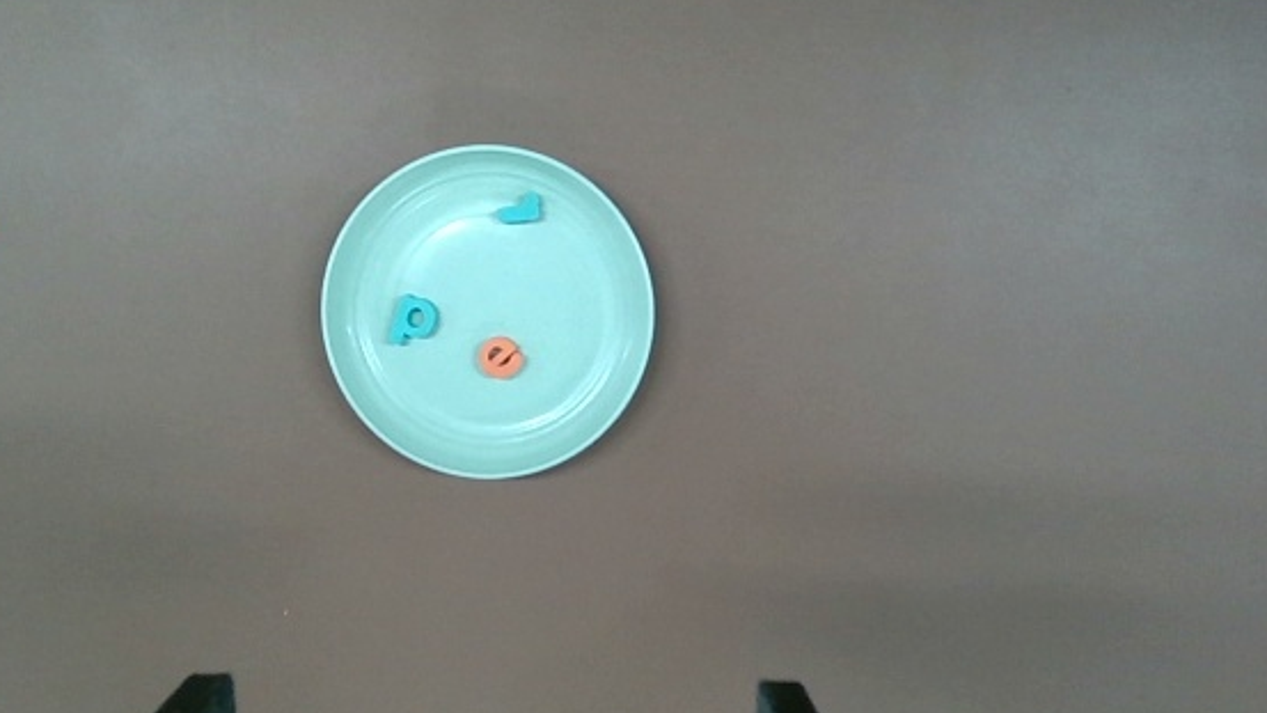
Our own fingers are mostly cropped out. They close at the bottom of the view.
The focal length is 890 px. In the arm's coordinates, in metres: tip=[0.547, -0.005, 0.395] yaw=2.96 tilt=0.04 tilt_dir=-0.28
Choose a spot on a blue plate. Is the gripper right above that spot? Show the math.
Blue plate: at (482, 253)
Where the gripper would land: (567, 404)
Error right in the image ≈ -0.052 m
Error up in the image ≈ 0.092 m
Image right, in the arm's axes = (cos(yaw), sin(yaw)) = (cos(2.96), sin(2.96)) = (-0.984, 0.181)
Image up, in the arm's axes = (-sin(yaw), cos(yaw)) = (-0.181, -0.984)
Move = error right × image right + error up × image up = -0.052 × (-0.984, 0.181) + 0.092 × (-0.181, -0.984) = (0.035, -0.100) m
New position = tip + move = (0.547, -0.005) + (0.035, -0.100) = (0.582, -0.105) m
Length of the move = √(0.035² + (-0.100)²) = 0.106 m
Lined up (within 0.02 m)? 0.106 ≥ 0.02, so no
